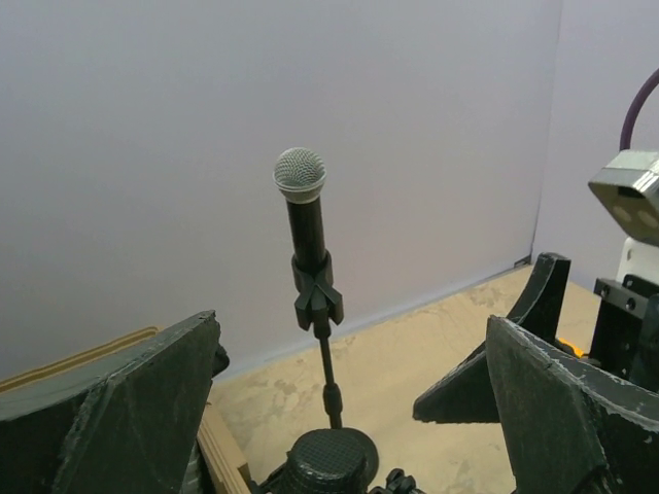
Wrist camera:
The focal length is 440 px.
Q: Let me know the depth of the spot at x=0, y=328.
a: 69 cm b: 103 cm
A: a
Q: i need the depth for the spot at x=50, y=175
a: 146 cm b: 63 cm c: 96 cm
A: b
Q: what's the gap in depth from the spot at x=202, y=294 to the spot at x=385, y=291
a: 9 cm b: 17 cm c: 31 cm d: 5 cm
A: b
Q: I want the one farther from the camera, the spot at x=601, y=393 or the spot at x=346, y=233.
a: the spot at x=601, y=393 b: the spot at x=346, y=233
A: b
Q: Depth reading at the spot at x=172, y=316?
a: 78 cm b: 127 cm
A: a
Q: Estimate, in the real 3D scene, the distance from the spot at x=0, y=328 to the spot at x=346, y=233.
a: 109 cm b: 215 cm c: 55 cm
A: c
